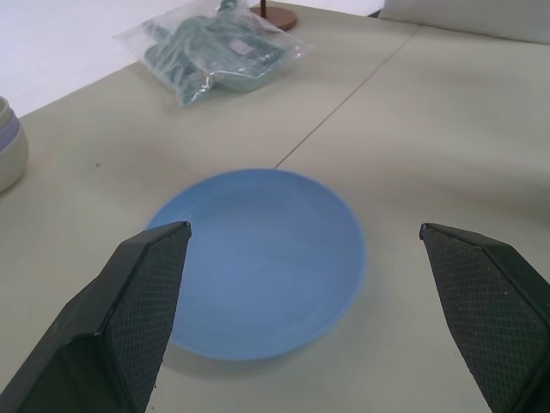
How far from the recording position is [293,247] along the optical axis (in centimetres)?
30.3

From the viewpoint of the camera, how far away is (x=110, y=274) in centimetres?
6.7

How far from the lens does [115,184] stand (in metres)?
0.390

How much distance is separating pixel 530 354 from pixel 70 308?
0.084 m

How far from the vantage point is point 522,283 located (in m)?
0.065

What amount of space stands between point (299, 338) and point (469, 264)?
179 mm

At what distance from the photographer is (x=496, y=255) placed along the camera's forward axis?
73 millimetres

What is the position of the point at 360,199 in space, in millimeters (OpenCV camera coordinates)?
(86, -9, 347)

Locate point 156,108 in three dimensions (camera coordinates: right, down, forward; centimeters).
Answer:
(-17.9, -14.9, 50.7)

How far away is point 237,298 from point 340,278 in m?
0.084

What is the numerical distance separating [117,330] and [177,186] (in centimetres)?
33.5

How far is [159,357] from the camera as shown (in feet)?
0.259

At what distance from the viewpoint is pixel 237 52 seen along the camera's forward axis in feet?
1.739

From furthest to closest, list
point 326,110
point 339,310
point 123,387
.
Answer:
1. point 326,110
2. point 339,310
3. point 123,387

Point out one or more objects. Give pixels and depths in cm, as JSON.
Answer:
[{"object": "plate", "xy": [257, 257], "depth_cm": 29.8}]

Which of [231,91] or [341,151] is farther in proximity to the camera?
[231,91]

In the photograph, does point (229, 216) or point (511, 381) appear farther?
point (229, 216)

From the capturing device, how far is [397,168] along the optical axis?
380 mm
